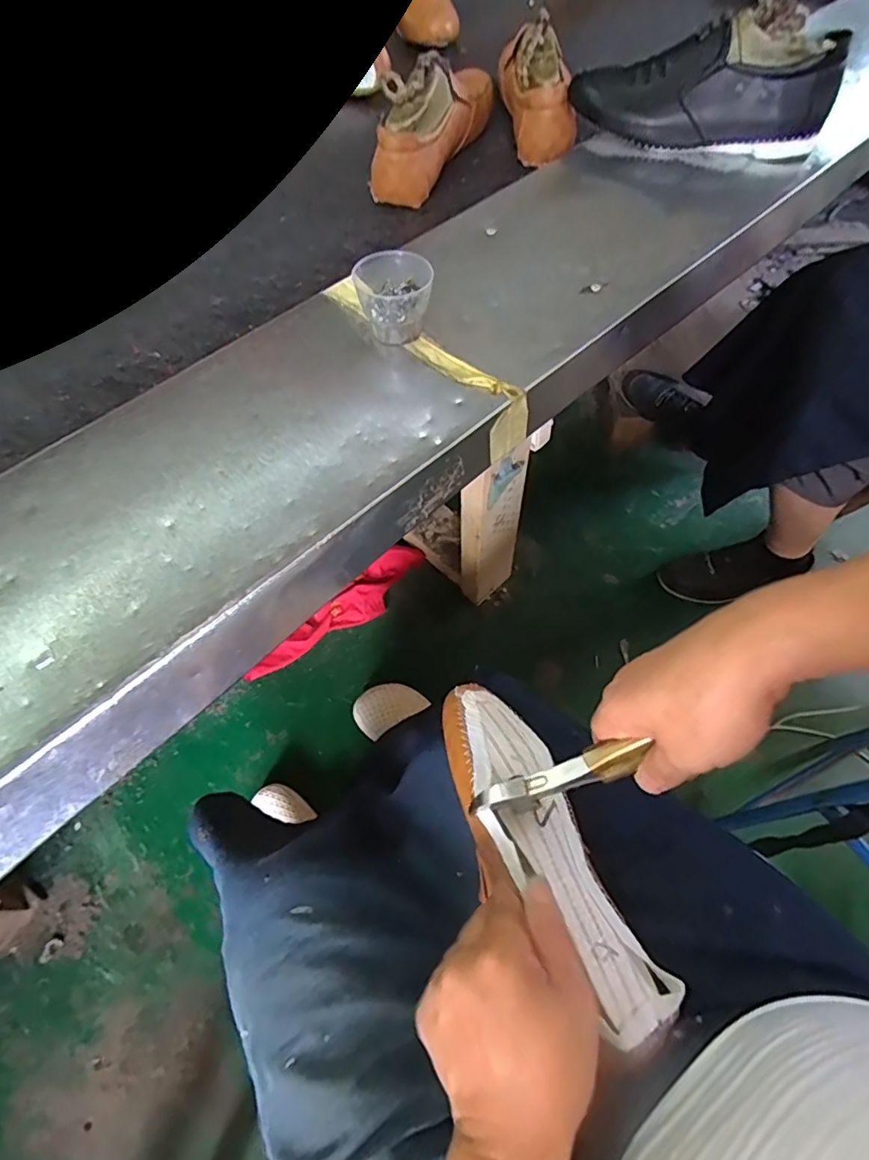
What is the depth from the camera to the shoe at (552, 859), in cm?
38.1
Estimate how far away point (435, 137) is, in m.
0.618
